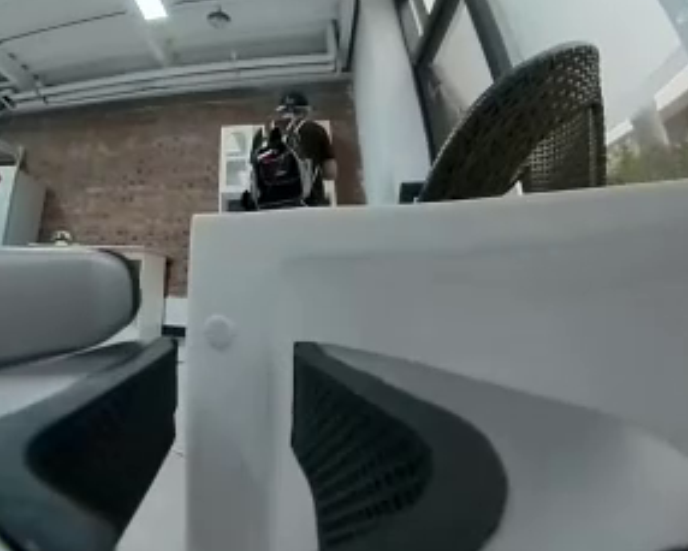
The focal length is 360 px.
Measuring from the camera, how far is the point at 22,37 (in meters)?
2.135

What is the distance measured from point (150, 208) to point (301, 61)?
2082 mm

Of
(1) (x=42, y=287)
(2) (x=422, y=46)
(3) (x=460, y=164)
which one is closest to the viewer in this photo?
(1) (x=42, y=287)

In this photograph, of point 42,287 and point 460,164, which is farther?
point 460,164

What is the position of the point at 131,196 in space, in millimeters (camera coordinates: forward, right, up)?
(3137, -2106, 722)

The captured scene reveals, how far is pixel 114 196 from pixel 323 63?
8.278ft

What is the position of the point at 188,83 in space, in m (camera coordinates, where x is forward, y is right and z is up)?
(3.042, -1.511, 1.911)

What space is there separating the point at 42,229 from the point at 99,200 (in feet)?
2.618

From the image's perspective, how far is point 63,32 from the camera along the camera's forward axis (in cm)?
226.3

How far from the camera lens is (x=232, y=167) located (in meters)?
2.985

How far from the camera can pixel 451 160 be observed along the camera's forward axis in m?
0.353

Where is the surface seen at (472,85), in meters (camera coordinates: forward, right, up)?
(1.834, 0.754, 0.983)

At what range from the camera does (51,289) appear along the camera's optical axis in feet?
0.214

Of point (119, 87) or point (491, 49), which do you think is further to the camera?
point (119, 87)

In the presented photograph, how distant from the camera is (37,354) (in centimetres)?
6.4

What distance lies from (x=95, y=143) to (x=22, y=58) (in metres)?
1.364

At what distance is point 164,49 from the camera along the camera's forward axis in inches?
108.90

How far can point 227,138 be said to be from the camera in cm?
301.5

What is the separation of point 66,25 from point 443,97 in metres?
3.456

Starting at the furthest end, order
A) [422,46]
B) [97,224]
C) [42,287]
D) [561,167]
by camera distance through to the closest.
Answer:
[97,224], [422,46], [561,167], [42,287]

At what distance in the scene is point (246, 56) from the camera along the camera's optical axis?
3209mm

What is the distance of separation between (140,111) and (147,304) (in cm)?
207.6

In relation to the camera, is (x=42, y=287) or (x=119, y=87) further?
(x=119, y=87)
